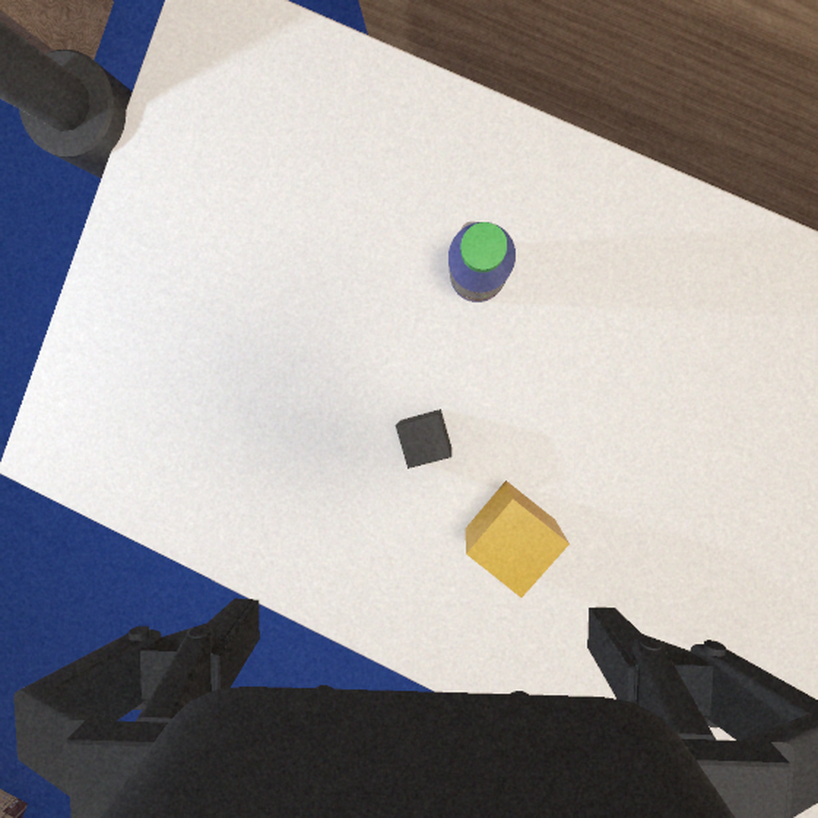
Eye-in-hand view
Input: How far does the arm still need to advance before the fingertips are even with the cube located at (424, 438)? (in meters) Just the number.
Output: 0.278
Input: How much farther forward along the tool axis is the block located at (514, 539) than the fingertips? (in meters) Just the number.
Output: 0.249
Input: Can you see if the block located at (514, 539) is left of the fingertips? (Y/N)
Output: N
